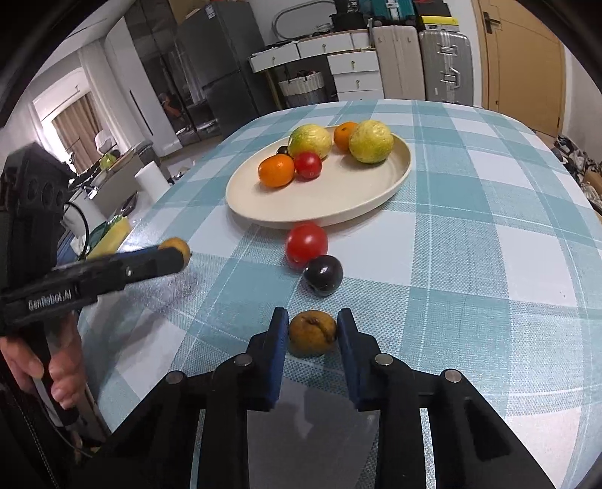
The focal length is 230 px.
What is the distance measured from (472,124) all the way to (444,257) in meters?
0.325

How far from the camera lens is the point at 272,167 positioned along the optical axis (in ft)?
0.725

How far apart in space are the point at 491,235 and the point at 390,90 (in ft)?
5.273

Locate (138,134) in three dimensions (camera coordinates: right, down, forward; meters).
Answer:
(-2.452, -1.781, 2.205)

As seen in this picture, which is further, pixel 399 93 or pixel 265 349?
pixel 399 93

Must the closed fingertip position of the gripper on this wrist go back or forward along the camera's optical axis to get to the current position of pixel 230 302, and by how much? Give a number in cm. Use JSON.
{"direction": "forward", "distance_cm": 3.7}

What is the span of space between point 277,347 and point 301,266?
7.2 cm

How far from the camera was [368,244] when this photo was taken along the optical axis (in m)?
0.168

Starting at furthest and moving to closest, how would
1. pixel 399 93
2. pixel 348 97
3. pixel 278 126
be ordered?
pixel 348 97 > pixel 399 93 > pixel 278 126

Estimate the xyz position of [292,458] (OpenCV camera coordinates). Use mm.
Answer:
(-11, 105, 89)

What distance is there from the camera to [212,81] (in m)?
1.455

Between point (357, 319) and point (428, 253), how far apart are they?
0.229ft

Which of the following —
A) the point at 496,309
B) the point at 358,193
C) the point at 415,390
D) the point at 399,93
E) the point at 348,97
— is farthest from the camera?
the point at 348,97

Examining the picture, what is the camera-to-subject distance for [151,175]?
493mm

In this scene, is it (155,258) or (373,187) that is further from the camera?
(373,187)

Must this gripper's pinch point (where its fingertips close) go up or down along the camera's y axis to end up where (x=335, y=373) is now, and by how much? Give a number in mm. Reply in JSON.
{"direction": "down", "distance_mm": 26}

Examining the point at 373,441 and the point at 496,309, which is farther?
the point at 496,309

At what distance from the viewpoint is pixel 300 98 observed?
57.16 inches

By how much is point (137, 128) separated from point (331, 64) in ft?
9.243

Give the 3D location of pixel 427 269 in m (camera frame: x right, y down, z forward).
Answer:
(0.078, 0.006, 0.142)

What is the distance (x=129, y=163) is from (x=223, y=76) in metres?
1.216

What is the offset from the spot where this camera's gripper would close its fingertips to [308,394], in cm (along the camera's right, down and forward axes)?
(-0.3, 3.7, -1.7)

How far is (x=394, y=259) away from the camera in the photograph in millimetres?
154

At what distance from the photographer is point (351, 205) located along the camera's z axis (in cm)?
19.5

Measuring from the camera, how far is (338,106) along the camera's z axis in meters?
0.438

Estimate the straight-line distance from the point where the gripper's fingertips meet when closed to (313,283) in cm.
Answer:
2.4

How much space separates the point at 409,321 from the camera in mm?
125
